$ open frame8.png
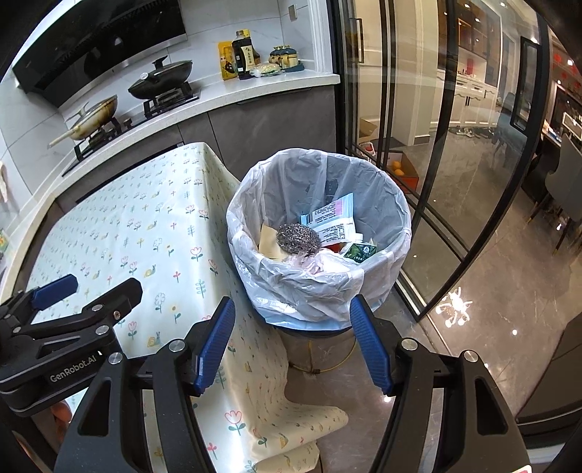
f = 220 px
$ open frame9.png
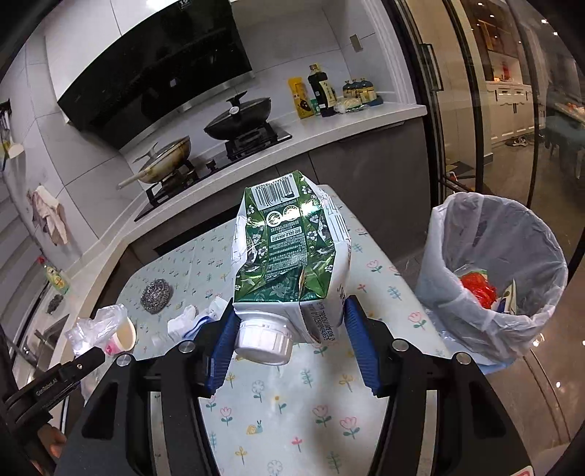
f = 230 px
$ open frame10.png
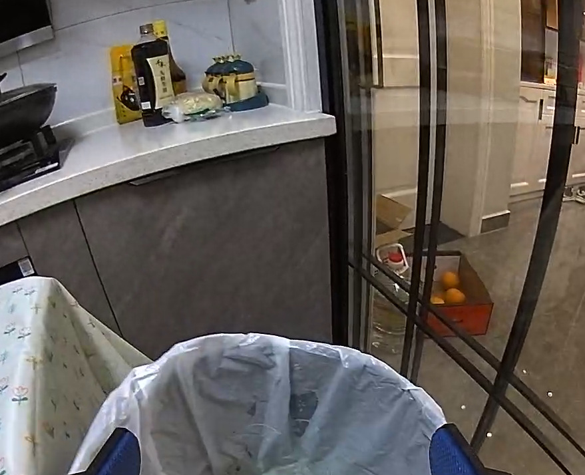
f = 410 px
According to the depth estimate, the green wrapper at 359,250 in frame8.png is 35.8 cm from the camera.
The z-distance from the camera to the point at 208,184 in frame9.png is 71.0 cm.
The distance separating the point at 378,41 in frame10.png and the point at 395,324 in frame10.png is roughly 61.2 cm.
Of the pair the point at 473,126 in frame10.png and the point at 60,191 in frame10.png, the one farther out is the point at 60,191 in frame10.png.
